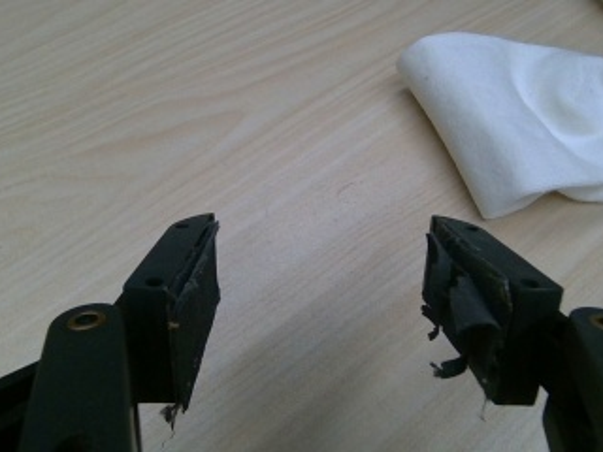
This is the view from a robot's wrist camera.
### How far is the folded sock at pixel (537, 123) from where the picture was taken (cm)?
15.8 cm

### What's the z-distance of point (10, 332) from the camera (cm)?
12.6 cm

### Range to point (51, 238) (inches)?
5.7 in

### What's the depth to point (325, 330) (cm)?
12.9 cm

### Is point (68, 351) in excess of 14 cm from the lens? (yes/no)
no

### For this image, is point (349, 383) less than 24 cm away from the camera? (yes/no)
yes

